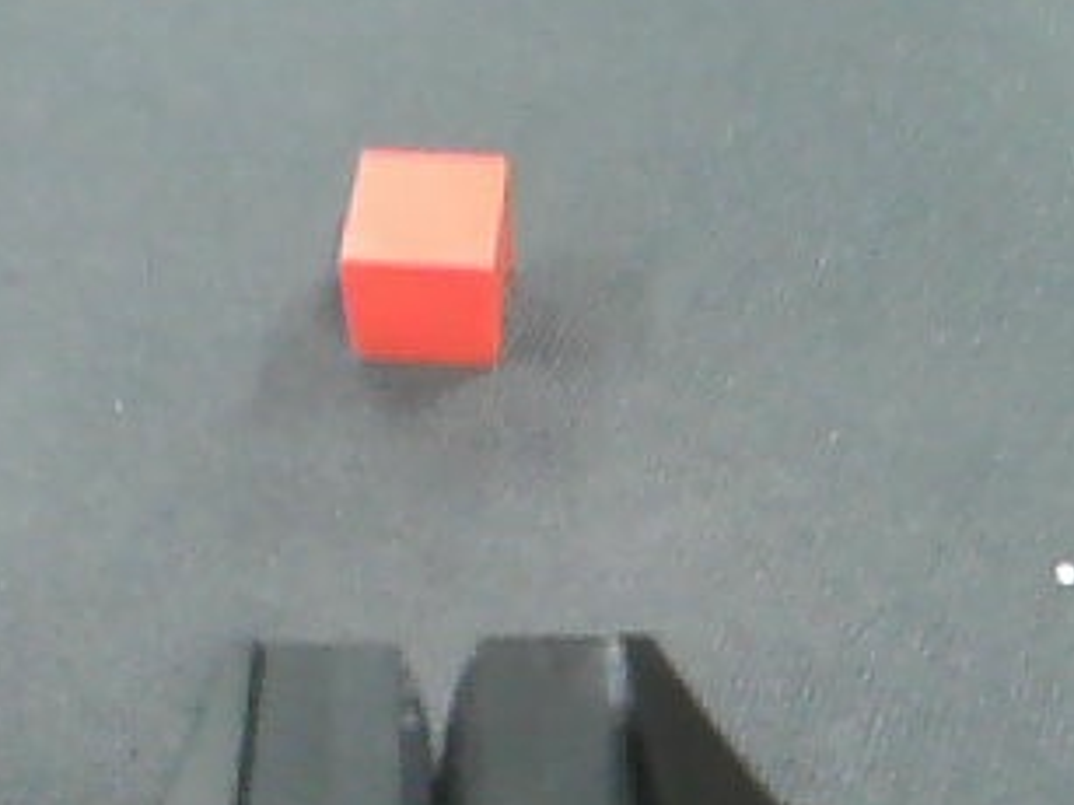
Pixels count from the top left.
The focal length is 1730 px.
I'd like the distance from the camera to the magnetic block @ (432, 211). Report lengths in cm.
38.8 cm

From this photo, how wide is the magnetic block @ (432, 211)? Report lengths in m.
0.038 m

